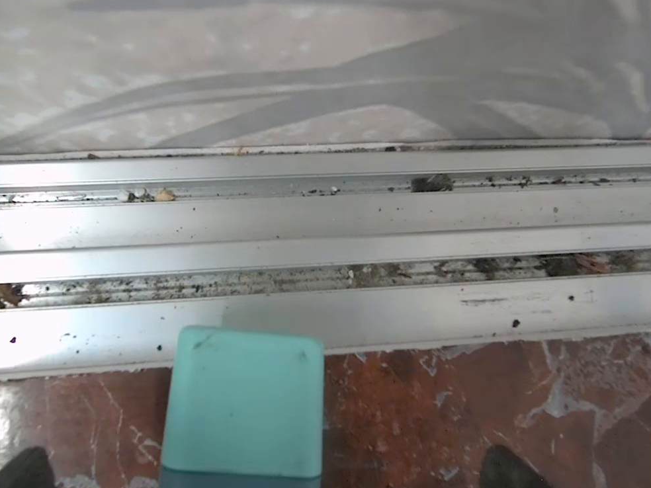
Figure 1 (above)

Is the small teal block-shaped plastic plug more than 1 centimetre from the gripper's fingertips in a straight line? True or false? true
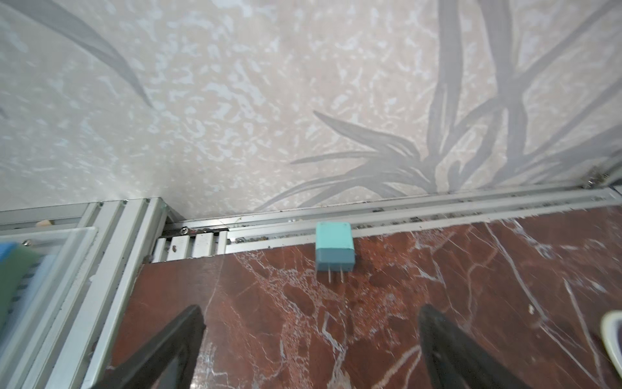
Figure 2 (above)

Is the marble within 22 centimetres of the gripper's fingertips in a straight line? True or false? false
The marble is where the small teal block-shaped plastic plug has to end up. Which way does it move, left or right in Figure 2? right
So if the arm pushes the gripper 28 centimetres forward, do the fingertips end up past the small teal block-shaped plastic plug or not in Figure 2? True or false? true
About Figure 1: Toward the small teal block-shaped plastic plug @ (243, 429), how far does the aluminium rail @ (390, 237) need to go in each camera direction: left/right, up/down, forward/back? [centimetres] left 5.2 centimetres; down 4.4 centimetres; back 5.4 centimetres
